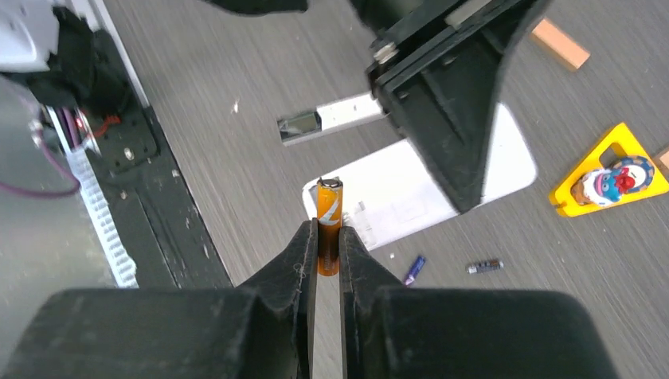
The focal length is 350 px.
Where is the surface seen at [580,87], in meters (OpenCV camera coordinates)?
(0.320, -0.133, 0.441)

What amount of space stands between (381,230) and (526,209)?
301 mm

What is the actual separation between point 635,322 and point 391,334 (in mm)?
528

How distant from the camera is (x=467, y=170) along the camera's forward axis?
0.187 meters

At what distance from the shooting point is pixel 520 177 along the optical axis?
0.192m

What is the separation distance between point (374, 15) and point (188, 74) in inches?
13.68

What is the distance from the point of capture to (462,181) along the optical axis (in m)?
0.188

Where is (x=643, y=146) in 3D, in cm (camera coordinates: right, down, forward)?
(38.9, -5.4, 42.8)

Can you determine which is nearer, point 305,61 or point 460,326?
point 460,326

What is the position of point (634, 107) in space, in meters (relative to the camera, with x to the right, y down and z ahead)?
(0.384, -0.105, 0.435)

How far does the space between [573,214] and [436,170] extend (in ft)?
1.035

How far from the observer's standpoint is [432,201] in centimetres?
20.0

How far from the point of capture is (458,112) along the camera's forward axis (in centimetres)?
18.6

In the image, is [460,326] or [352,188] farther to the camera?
[352,188]

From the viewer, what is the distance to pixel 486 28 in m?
0.177

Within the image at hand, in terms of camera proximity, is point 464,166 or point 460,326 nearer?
point 460,326

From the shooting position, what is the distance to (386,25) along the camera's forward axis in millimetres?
198

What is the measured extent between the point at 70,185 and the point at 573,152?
0.648 m

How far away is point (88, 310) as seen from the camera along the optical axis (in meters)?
0.033

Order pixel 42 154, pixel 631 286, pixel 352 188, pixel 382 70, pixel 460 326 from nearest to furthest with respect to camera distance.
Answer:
1. pixel 460 326
2. pixel 382 70
3. pixel 352 188
4. pixel 631 286
5. pixel 42 154

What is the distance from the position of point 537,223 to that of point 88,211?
568 millimetres

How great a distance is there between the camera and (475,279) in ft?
1.358

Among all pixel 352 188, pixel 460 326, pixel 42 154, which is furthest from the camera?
pixel 42 154
